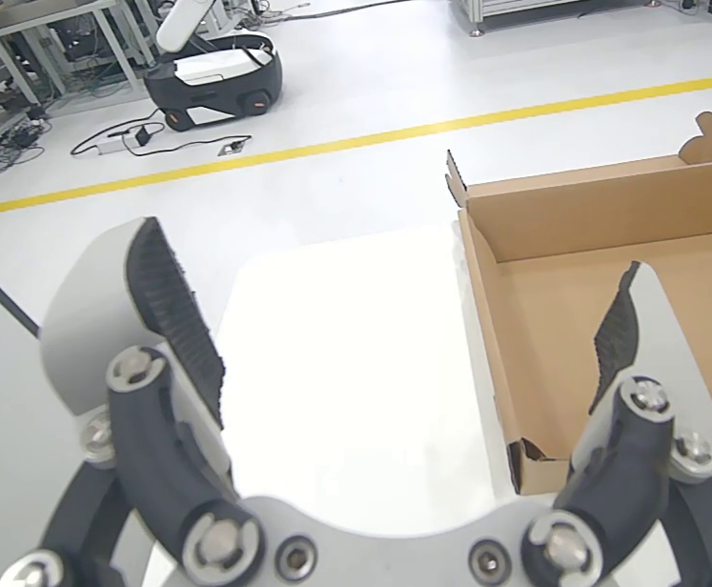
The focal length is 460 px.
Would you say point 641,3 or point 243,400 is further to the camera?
point 641,3

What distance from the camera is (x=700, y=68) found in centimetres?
185.0

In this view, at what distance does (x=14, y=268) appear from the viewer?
1956 millimetres

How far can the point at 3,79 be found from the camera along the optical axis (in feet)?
11.109

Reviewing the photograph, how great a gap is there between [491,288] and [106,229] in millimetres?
2057

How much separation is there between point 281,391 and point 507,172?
1.507 m

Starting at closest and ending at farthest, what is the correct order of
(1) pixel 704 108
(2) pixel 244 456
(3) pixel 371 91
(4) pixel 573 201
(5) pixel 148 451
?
1. (5) pixel 148 451
2. (2) pixel 244 456
3. (4) pixel 573 201
4. (1) pixel 704 108
5. (3) pixel 371 91

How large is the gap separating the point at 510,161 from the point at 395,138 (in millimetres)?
546

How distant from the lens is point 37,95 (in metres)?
3.435

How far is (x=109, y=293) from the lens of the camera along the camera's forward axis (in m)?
0.089

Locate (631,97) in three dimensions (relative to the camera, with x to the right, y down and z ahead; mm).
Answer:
(1198, -845, 1798)

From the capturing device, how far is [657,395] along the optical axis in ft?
0.257

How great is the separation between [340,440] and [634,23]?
3030 millimetres

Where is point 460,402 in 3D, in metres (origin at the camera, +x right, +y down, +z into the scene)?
(0.077, 0.080, 0.340)

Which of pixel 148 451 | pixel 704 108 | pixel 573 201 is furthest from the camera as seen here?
pixel 704 108

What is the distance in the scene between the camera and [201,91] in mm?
2327

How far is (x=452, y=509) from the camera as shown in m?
0.290

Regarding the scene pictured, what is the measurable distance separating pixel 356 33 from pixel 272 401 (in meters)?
3.331

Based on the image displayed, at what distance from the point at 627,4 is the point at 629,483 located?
3514 millimetres

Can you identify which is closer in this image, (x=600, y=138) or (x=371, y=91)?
(x=600, y=138)

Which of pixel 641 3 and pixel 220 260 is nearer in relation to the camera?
pixel 220 260

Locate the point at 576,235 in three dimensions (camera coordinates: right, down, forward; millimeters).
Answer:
(200, -51, 397)

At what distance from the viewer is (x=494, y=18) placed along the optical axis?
2762mm
